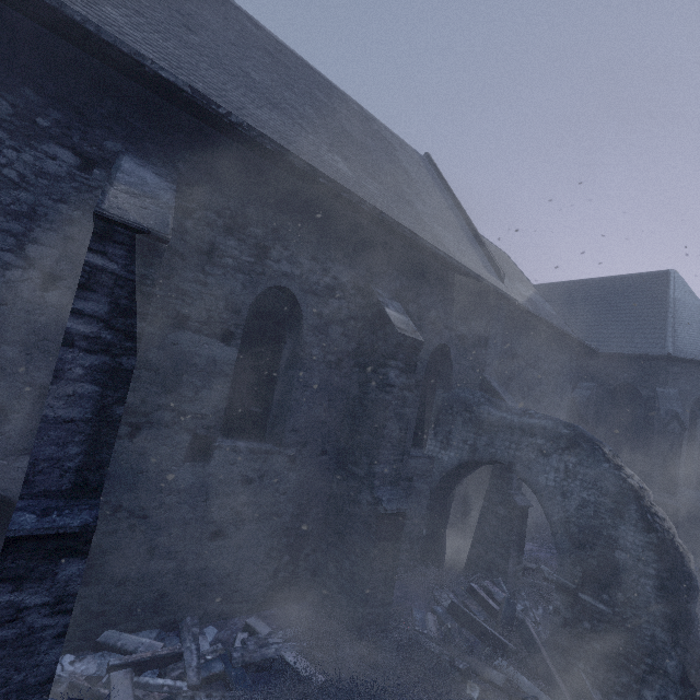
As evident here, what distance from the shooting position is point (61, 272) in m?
4.17

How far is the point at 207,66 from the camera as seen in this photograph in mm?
5824

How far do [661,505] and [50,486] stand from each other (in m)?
16.0

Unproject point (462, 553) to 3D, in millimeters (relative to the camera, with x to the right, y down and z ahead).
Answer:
(2785, 5068, 8695)

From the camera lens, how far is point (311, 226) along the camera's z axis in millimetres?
6164

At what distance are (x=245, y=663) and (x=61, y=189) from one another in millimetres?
6274

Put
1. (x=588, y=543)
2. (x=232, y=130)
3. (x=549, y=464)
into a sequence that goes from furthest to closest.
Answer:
(x=549, y=464) → (x=588, y=543) → (x=232, y=130)

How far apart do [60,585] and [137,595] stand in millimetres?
2080

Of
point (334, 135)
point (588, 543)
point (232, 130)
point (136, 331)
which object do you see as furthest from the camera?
point (334, 135)

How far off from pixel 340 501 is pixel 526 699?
342 centimetres

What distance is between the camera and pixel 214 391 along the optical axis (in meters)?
5.25

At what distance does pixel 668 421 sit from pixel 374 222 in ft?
41.5

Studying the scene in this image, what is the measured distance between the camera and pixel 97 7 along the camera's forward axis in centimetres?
467

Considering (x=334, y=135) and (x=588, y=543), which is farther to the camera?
(x=334, y=135)

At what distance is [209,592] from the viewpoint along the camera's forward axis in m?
5.28

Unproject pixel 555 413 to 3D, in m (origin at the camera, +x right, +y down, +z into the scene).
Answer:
(7.50, 2.34, 12.80)

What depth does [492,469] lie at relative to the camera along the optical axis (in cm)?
856

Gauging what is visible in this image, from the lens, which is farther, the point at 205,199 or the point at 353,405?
the point at 353,405

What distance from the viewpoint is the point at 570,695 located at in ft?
16.8

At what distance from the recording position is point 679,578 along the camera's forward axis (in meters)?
4.83

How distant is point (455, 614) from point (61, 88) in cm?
976

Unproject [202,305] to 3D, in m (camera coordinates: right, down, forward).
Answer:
(-2.15, -0.65, 5.12)
